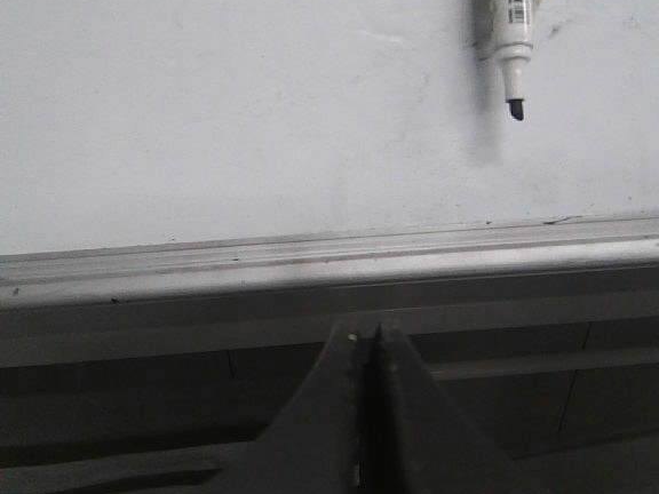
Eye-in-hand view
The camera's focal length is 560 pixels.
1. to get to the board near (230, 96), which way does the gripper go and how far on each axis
left: 50 mm, up: 33 mm and forward: 118 mm
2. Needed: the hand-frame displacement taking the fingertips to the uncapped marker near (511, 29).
right: 57 mm, up: 57 mm and forward: 124 mm
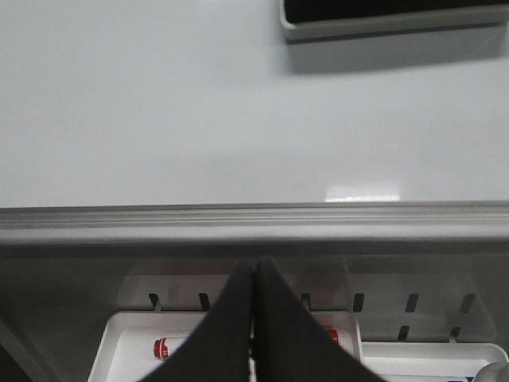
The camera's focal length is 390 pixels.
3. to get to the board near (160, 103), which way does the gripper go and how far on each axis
left: 53 mm, up: 37 mm and forward: 119 mm
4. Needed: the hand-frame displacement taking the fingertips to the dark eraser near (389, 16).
right: 65 mm, up: 80 mm and forward: 108 mm
